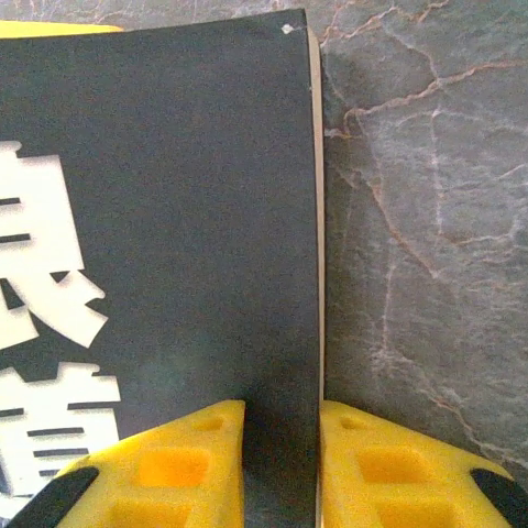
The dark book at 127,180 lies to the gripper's left.
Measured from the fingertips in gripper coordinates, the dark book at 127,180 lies 1.3 inches left, 1.9 inches up and 0.7 inches forward.
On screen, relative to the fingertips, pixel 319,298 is higher.
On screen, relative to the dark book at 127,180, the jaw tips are lower.
